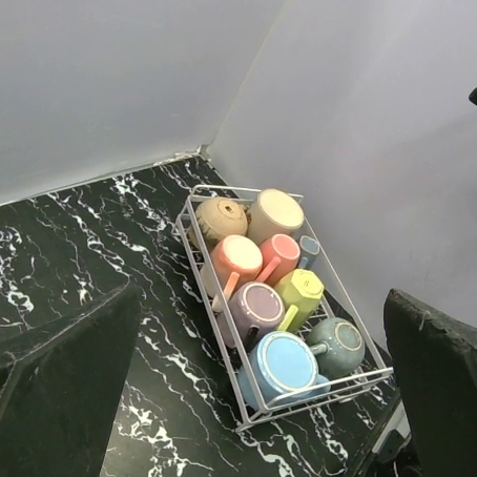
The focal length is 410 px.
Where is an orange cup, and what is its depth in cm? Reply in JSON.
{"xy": [280, 249], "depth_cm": 71.8}
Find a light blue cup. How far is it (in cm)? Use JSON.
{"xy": [283, 361], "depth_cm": 58.9}
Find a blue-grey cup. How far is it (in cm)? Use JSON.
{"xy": [336, 343], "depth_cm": 66.4}
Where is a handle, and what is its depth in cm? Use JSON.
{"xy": [291, 311], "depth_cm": 67.0}
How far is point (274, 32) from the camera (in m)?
0.879
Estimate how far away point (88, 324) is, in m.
0.107
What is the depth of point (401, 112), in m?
0.766
